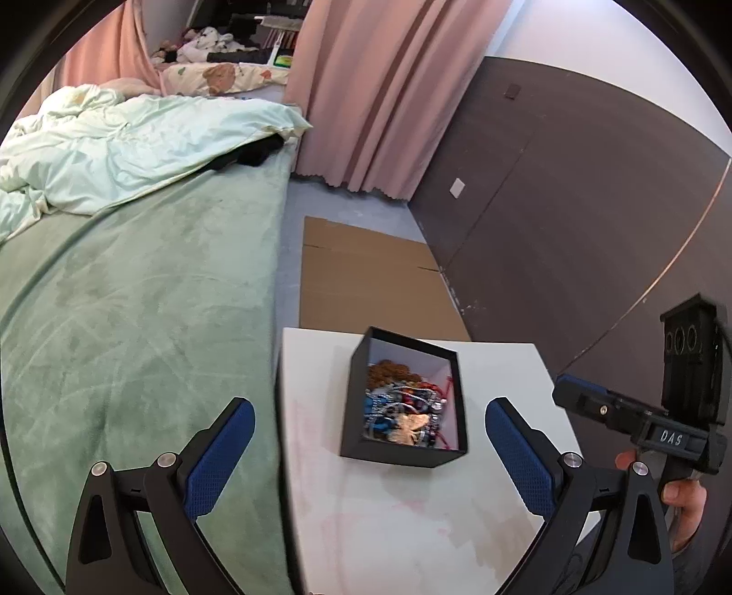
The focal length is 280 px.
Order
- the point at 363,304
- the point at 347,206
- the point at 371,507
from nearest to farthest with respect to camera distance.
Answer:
the point at 371,507 < the point at 363,304 < the point at 347,206

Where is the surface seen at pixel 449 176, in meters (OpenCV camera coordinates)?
(0.440, -0.767, 1.350)

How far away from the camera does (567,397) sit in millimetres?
144

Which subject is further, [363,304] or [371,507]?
[363,304]

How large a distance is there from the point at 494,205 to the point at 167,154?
1.15 metres

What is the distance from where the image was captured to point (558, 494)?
0.06 metres

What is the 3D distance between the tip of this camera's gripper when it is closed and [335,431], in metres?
0.14

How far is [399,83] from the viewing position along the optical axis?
1047 mm

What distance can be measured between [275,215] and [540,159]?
3.177 feet

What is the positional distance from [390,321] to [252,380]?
793 mm

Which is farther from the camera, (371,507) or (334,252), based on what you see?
(334,252)

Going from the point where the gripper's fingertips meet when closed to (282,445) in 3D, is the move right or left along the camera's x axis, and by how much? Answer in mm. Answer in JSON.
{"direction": "left", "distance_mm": 78}

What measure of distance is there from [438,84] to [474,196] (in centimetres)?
69.2

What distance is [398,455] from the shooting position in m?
0.22

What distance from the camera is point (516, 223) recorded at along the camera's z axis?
924 millimetres

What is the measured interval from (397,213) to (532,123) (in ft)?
3.28

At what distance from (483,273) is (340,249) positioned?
0.62 meters

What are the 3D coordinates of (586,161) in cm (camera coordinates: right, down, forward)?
(71.5, -51.1, 60.2)

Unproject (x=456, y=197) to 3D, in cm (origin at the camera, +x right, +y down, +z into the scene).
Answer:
(44.7, -60.8, 127.9)

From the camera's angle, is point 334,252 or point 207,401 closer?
point 207,401

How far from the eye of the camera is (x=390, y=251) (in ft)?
4.35

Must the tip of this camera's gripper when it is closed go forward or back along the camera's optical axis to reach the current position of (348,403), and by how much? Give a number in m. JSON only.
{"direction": "forward", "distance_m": 0.127}

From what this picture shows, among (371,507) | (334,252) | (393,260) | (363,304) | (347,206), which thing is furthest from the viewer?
(347,206)

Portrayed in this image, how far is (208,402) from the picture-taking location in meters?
0.22

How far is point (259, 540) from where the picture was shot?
6.28 inches

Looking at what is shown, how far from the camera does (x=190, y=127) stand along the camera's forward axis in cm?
45.7

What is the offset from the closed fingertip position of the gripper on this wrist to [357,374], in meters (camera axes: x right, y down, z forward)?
(-0.009, 0.018, 0.128)
